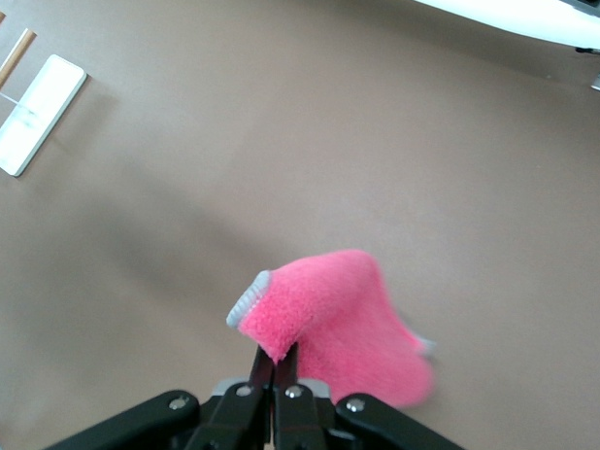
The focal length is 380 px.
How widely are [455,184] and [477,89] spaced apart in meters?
0.140

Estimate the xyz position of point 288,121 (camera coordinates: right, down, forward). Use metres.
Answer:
(-0.017, -0.160, 0.580)

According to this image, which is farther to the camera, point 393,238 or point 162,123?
point 162,123

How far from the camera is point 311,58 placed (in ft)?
1.957

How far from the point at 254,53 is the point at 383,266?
1.354 ft

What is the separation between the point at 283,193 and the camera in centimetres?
55.2

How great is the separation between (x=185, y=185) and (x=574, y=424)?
58.9 cm

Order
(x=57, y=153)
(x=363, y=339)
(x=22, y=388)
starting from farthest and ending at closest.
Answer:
(x=57, y=153) > (x=22, y=388) > (x=363, y=339)

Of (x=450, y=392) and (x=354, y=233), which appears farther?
(x=354, y=233)

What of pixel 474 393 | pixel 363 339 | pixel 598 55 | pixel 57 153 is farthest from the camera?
pixel 57 153

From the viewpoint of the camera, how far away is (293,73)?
0.599 meters

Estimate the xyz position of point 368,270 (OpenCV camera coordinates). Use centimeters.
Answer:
(3.6, 2.4, 19.8)

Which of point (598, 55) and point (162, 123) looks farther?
point (162, 123)

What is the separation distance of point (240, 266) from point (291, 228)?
0.093 meters

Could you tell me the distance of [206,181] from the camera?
1.952ft

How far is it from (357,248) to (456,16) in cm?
37.3

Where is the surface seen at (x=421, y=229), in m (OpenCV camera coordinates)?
(0.158, 0.006, 0.485)

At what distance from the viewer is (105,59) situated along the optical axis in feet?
2.386

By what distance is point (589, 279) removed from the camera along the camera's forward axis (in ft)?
1.378

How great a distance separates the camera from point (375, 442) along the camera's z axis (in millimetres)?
96

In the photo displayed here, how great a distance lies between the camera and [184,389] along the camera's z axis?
1.709ft

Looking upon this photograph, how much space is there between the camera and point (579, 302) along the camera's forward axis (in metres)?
0.417

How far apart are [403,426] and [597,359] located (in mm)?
431
